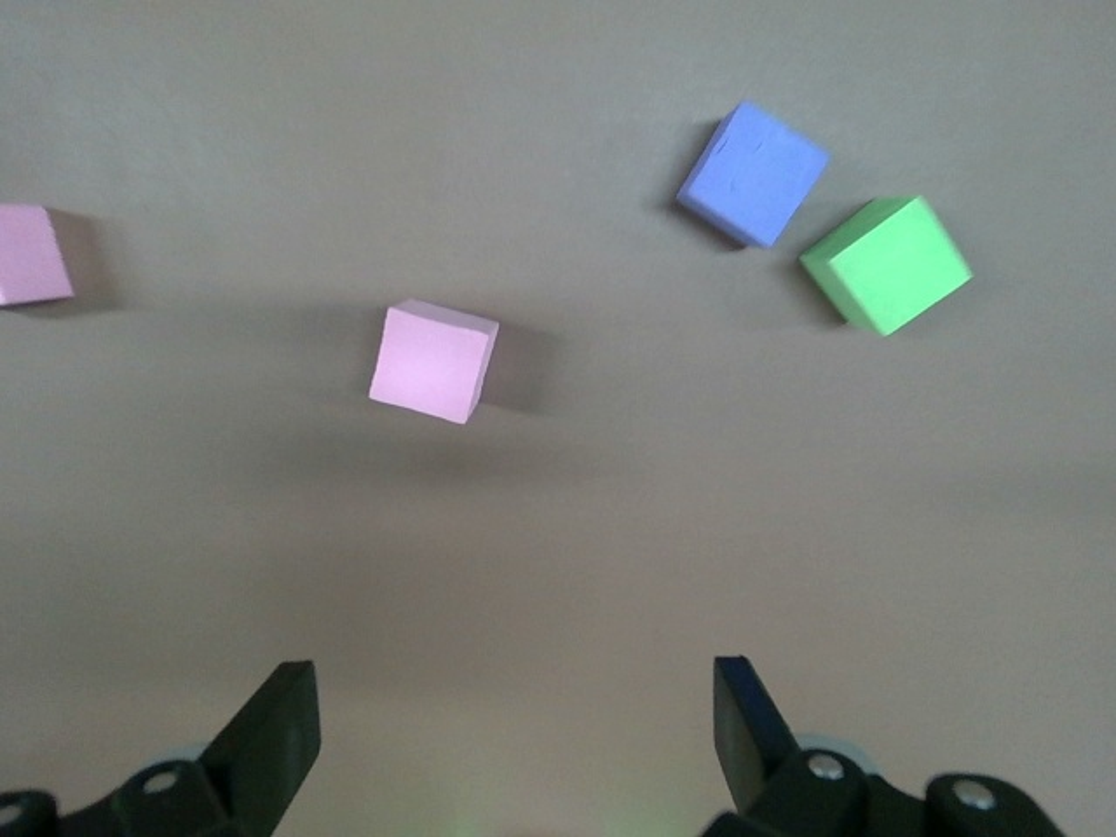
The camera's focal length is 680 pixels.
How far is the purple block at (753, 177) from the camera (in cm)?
38.4
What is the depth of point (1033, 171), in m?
0.42
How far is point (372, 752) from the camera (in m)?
0.57
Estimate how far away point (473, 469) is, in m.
0.49
